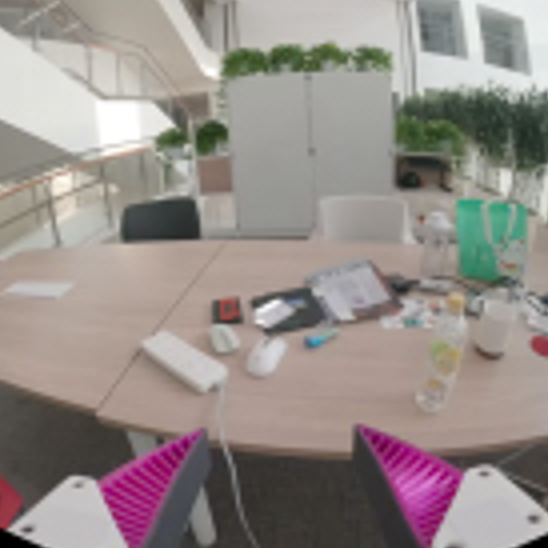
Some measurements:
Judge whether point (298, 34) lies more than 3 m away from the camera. Yes
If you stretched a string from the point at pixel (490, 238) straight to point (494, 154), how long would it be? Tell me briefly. ~3.81 m
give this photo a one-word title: workspace
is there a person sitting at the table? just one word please no
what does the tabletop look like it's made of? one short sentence it looks like light wood or a wood-look laminate.
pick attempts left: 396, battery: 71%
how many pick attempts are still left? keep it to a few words 396 pick attempts
